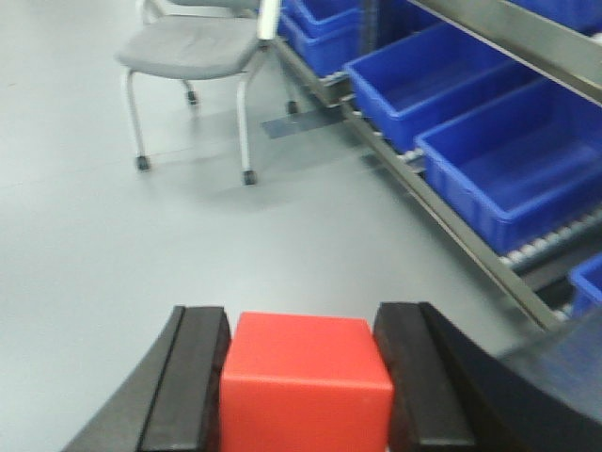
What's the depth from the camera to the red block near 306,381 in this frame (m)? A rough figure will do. Roughly 0.09 m from the viewpoint.
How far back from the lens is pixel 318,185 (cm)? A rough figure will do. Approximately 166 cm.
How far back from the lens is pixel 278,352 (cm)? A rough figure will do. The depth is 10 cm.
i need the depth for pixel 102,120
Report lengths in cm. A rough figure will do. Estimated at 204 cm.
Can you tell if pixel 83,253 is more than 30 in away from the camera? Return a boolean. true
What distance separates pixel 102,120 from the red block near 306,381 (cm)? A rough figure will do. Approximately 217 cm.
